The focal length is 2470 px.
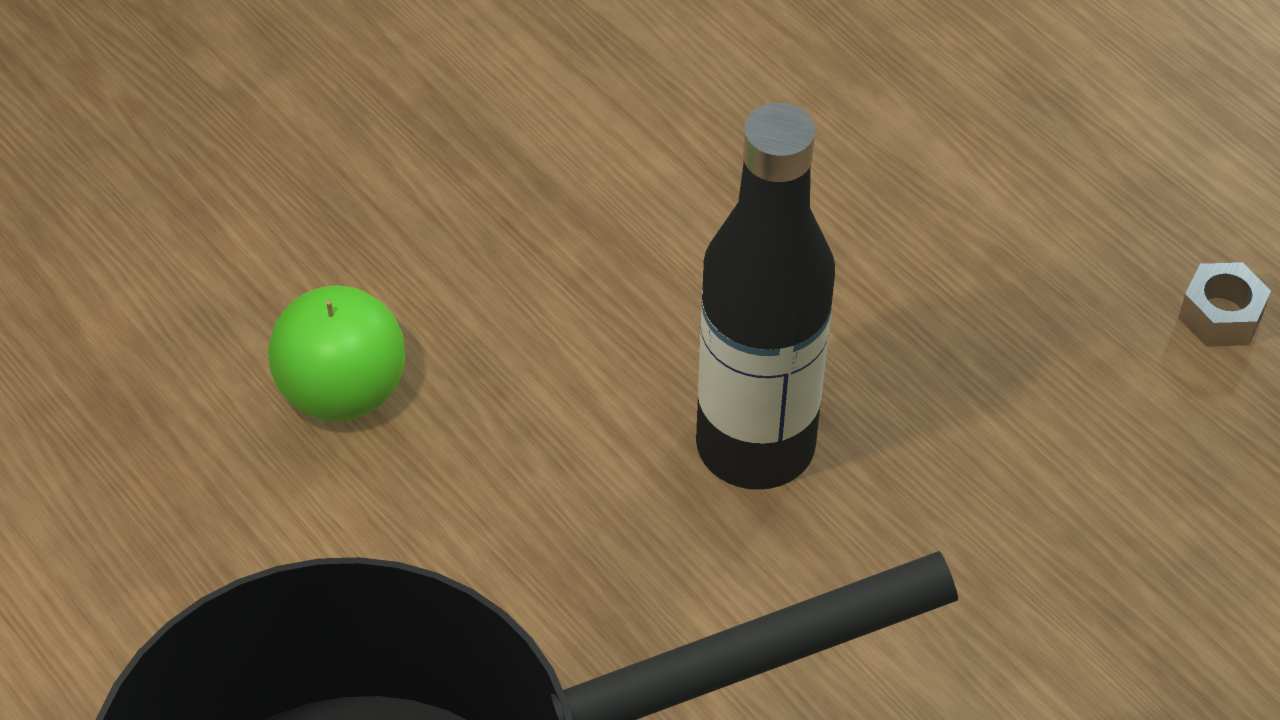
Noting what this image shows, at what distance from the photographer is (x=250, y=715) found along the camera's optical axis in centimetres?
112.4

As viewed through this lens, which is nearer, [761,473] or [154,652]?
[154,652]

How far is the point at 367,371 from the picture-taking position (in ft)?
3.934

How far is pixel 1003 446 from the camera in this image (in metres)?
1.232

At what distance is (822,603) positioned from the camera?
1020 millimetres

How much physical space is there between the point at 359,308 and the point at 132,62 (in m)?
0.271

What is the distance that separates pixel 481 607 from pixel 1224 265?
0.461 metres

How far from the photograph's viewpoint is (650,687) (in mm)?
1014

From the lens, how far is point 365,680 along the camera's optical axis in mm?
1131

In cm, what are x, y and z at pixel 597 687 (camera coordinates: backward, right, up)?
(-101.7, -1.7, -13.5)

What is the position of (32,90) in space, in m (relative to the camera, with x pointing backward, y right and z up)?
(-1.371, -0.337, 0.149)

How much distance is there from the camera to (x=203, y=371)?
1257 millimetres

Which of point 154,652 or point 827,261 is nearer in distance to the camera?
point 154,652

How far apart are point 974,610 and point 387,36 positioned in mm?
481

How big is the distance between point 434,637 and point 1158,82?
55.3 centimetres

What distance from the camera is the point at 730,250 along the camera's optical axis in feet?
3.601

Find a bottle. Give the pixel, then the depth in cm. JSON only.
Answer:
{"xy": [765, 313], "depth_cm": 110.4}
